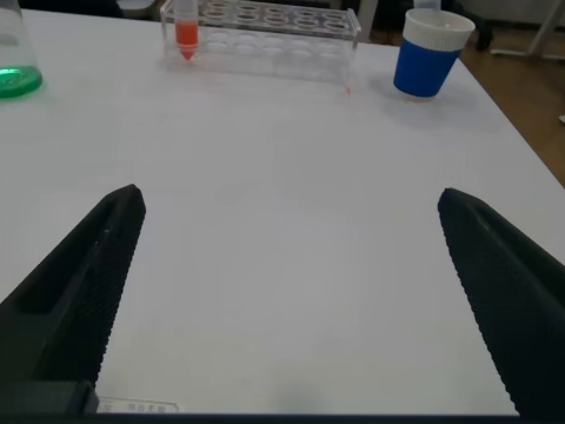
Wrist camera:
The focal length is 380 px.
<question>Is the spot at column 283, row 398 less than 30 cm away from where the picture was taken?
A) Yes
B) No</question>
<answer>A</answer>
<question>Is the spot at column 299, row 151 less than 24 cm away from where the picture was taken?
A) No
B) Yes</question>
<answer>A</answer>
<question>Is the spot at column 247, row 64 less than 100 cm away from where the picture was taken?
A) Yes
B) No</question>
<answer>A</answer>
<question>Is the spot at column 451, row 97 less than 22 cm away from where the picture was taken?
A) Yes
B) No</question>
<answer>B</answer>
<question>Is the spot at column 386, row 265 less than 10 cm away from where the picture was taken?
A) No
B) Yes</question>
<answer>A</answer>
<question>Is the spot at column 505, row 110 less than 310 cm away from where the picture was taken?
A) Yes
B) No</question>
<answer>A</answer>
